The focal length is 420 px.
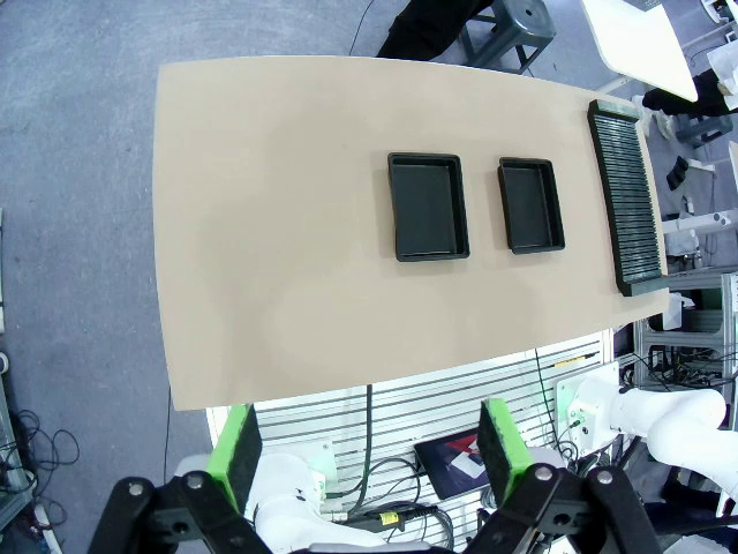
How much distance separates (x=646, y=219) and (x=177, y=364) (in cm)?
109.4

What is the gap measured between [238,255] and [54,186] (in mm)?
1235

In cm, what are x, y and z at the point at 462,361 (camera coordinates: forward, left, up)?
(74.6, -17.3, -14.6)

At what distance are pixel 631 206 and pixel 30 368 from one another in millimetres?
2075

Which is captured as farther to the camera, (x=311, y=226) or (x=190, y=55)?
(x=190, y=55)

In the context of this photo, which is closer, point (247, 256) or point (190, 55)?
point (247, 256)

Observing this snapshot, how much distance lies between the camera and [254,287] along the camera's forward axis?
0.645 metres

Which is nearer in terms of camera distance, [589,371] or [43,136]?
[589,371]

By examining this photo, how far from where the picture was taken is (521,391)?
93.5cm

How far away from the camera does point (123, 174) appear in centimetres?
134.5

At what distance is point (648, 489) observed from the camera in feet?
6.991

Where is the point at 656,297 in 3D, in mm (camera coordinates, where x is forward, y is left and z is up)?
(922, -767, -38)

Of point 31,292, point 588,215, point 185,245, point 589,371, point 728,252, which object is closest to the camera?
point 185,245

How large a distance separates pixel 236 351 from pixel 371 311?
0.766 ft

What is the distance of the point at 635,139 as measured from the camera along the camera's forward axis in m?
0.894

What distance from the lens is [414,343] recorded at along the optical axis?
719 mm

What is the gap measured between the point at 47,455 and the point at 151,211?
109.7 centimetres

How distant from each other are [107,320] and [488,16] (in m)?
2.101

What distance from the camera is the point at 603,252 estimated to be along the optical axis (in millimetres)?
864

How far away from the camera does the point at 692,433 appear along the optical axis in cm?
59.0

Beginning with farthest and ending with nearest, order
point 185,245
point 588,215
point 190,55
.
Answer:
1. point 190,55
2. point 588,215
3. point 185,245

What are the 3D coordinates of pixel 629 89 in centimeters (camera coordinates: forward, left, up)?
(224.4, -179.0, 133.1)

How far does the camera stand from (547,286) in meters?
0.809
